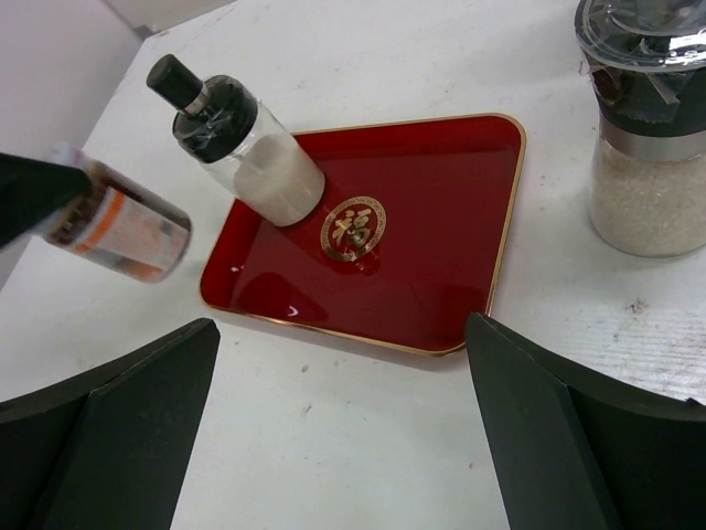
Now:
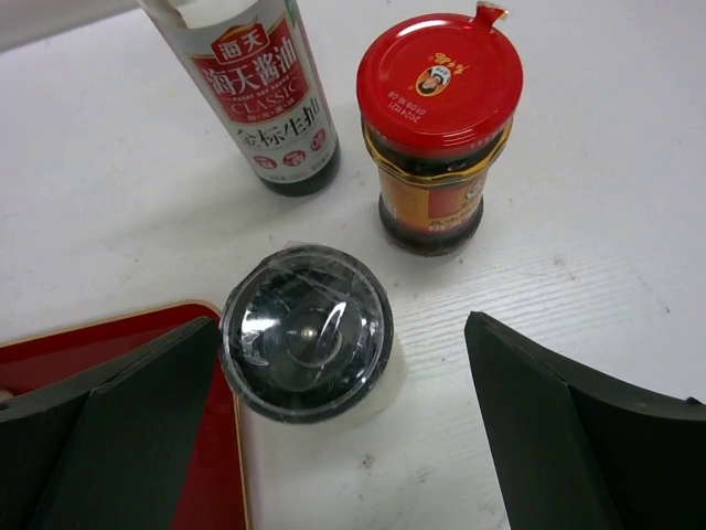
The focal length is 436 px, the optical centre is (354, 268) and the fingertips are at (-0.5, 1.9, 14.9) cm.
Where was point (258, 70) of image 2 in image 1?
out of view
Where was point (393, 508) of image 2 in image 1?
[656, 360]
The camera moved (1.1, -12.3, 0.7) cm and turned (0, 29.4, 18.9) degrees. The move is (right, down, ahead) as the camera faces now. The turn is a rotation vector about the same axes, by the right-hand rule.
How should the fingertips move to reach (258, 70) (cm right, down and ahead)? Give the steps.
In image 1: out of view, so can't triangulate
Estimated depth ≈ 19.9 cm
Right of the camera ≈ -4.4 cm
Down from the camera ≈ -9.2 cm
From the fingertips = (right, down, depth) - fingertips = (-4.4, -9.2, 19.9) - (-0.5, 1.9, 14.9) = (-3.9, -11.1, 5.0) cm
Between the fingers? no
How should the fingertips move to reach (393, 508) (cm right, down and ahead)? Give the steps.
In image 1: (656, 360)
Lens distortion: small
Corrected for the turn = (656, 360) rotated by (0, -29.4, -18.9) degrees = (408, 292)
Disparity in y = 292 - 508 = -216 px
Pixels from centre = 292 - 268 = 24 px
Depth = (focal length · move down - pixels from centre · move ahead) / disparity = (436 · (-12.3) - 24 · 0.7) / (-216) = (-5362.8 - 16.8) / (-216) = -5379.6 / (-216) = 24.9 cm
Right of the camera = (x - centre x) · depth / focal length = (393 - 354) · 24.9 / 436 = 2.2 cm
Down from the camera = (y - centre y) · depth / focal length = (508 - 268) · 24.9 / 436 = 13.7 cm
From the fingertips = (right, down, depth) - fingertips = (2.2, 13.7, 24.9) - (-0.5, 1.9, 14.9) = (2.7, 11.8, 10.0) cm
Between the fingers? no
